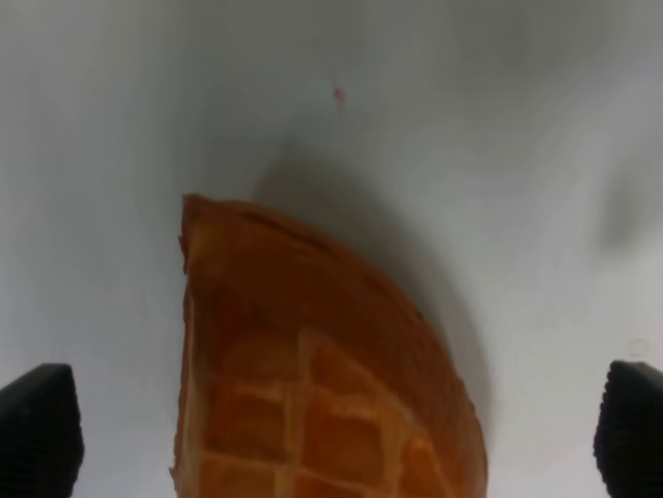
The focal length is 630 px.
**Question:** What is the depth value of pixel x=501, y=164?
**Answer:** 5.4 inches

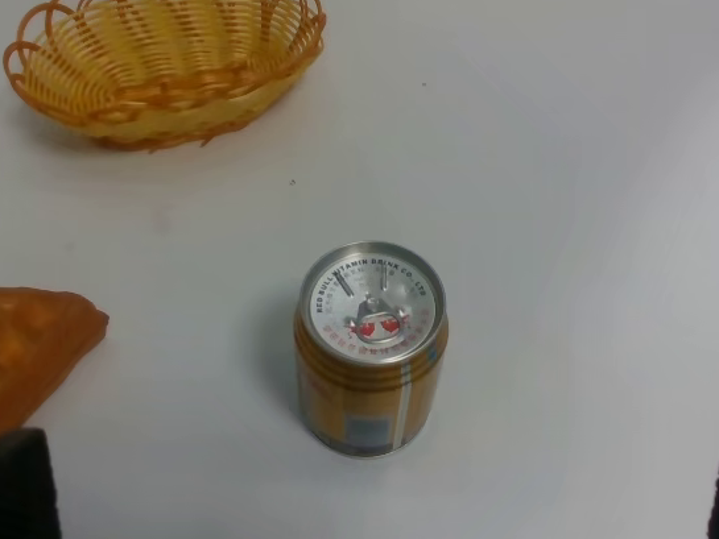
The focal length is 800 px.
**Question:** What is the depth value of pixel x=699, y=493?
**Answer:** 14.1 inches

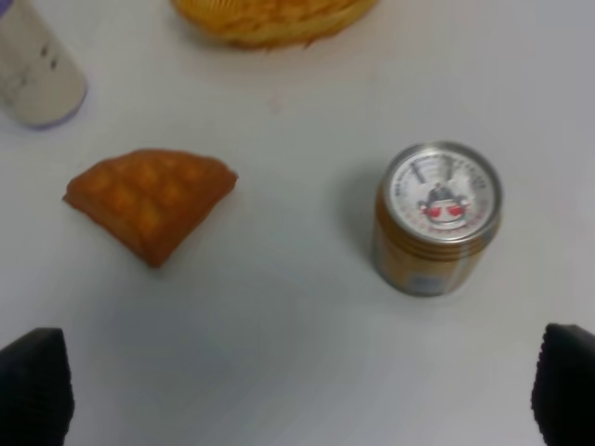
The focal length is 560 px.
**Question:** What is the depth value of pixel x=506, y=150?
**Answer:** 15.1 inches

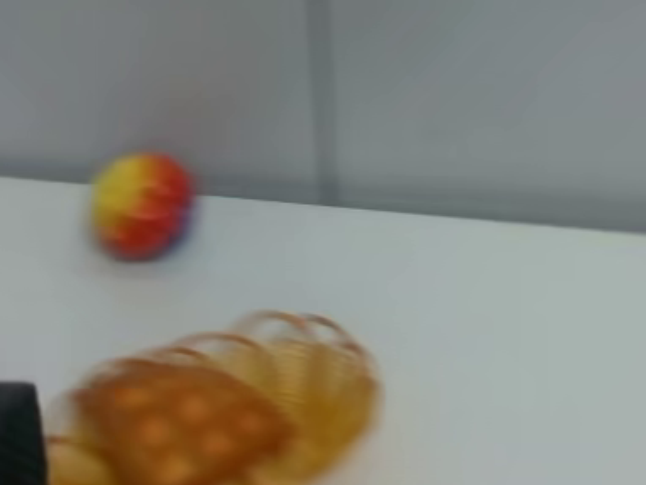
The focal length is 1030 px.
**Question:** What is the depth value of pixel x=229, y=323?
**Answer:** 25.1 inches

